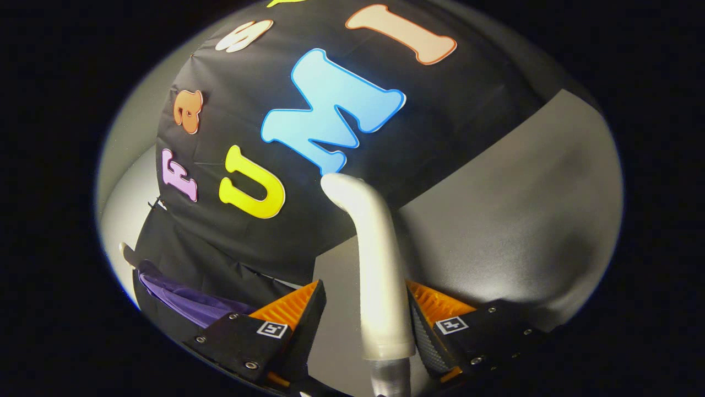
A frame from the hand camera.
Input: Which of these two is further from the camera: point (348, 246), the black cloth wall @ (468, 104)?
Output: black cloth wall @ (468, 104)
